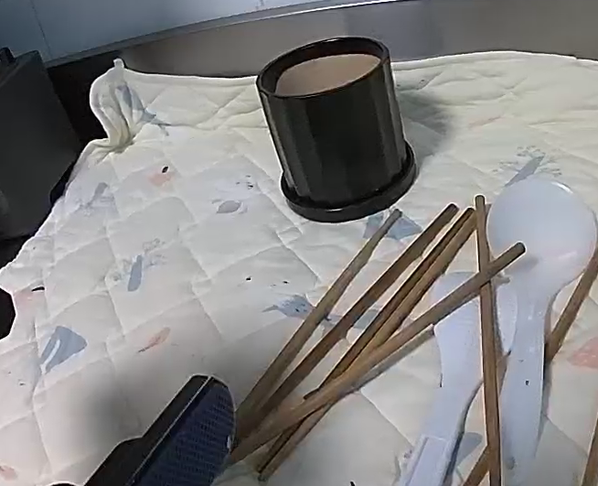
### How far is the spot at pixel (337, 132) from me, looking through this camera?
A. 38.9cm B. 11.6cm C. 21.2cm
A.

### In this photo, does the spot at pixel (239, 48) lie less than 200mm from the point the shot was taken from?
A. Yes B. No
B.

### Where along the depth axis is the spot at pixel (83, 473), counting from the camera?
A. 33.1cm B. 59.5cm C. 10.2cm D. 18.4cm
A.

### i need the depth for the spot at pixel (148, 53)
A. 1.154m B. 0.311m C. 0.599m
C.

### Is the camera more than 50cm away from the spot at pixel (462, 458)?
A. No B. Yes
A.

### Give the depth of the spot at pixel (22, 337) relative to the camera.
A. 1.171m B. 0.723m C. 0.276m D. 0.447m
D.

